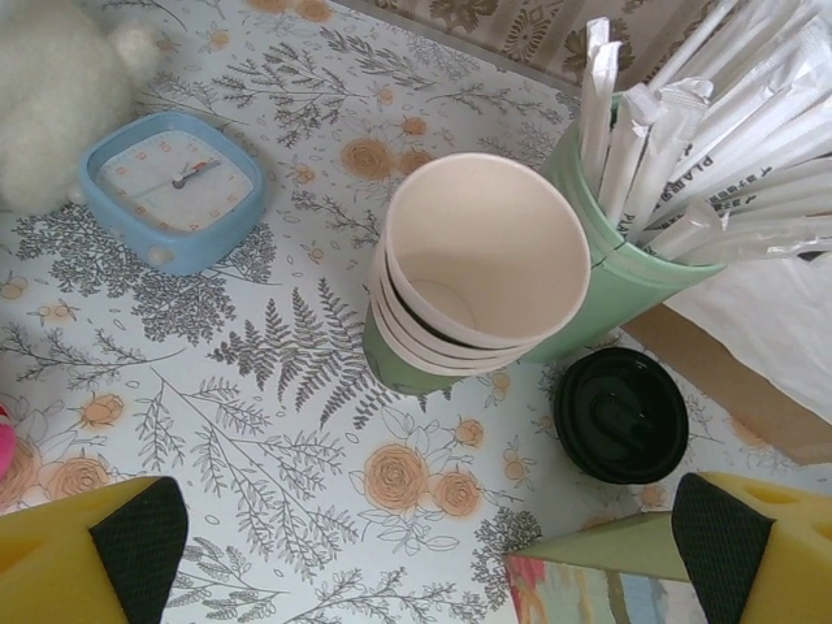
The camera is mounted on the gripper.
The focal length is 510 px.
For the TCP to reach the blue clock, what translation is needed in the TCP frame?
161 millimetres to the left, then 7 millimetres up, then 245 millimetres forward
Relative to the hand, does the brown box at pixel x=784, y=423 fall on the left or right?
Right
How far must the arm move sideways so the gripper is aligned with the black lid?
136 millimetres to the right
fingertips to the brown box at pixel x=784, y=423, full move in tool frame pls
263 millimetres to the right, then 160 millimetres down, then 225 millimetres forward
